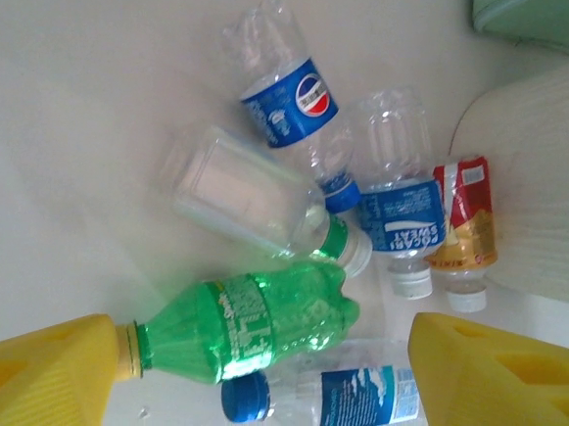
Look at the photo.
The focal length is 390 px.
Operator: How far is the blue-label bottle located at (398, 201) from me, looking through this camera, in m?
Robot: Around 0.278 m
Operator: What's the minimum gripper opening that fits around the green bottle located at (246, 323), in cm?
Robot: Around 5.6 cm
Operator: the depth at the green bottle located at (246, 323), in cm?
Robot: Around 22.2 cm
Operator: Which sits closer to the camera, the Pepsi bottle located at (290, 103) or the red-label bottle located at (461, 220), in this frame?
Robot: The Pepsi bottle
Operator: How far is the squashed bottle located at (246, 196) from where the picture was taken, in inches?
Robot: Around 9.0 in
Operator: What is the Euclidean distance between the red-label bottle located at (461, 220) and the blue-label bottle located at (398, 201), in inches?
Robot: Around 2.8 in
